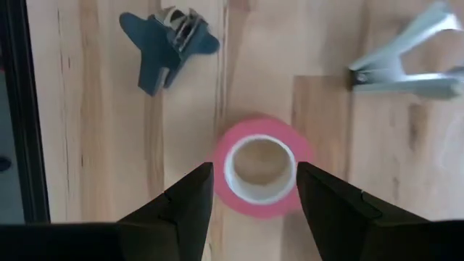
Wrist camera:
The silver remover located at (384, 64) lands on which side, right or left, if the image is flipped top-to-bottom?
right

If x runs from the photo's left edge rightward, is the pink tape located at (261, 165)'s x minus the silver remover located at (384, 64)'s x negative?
yes

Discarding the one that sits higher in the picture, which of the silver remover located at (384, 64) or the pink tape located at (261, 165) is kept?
the pink tape

